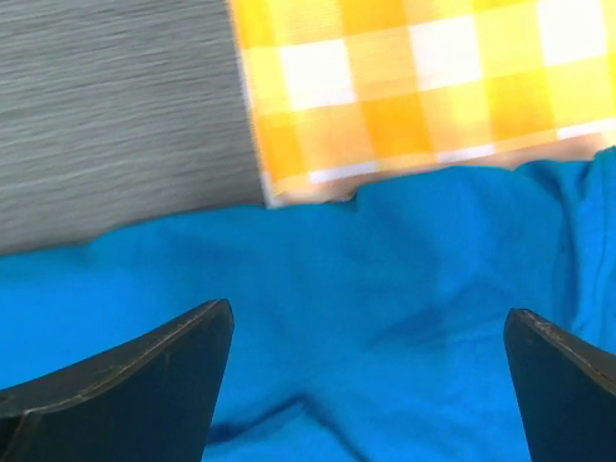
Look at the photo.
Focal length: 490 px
The axial distance from the jaws to the orange-and-white checked cloth at (385, 65) is 4.0 in.
In the left-right direction, the orange-and-white checked cloth at (385, 65) is displaced from the claw by 0.3 in right.
Distance from the fingertips to the blue cloth at (368, 442): 3.6 in.
